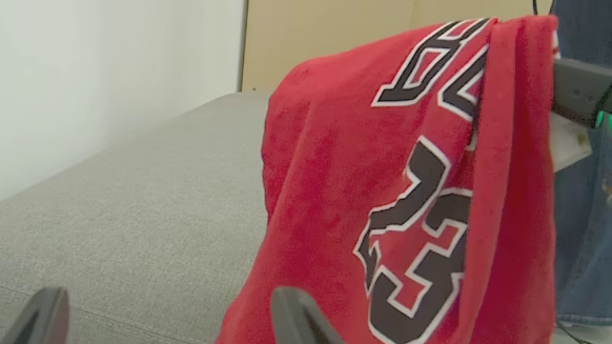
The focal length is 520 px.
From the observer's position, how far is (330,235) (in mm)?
298

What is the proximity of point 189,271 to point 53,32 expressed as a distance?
73.2 centimetres

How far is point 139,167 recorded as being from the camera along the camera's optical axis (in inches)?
27.16

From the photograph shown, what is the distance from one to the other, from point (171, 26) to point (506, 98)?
53.09 inches

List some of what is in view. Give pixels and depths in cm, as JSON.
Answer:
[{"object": "seat", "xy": [118, 265], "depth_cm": 46.9}]

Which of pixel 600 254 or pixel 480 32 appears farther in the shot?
pixel 600 254

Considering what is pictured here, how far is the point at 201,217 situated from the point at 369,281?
0.331 meters

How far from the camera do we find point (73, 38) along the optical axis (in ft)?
3.402

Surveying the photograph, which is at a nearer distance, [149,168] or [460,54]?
[460,54]

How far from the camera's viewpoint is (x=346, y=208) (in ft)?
0.970

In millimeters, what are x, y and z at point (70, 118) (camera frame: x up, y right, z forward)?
(123, -506, 1067)

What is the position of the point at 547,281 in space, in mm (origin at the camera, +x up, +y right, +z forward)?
(-53, 113, 272)

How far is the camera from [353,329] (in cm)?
26.8

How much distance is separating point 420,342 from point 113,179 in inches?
19.92

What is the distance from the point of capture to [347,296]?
0.281m

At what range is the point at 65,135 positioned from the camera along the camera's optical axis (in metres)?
1.053

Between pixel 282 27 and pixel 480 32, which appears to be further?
pixel 282 27

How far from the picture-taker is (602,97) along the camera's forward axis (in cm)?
26.5
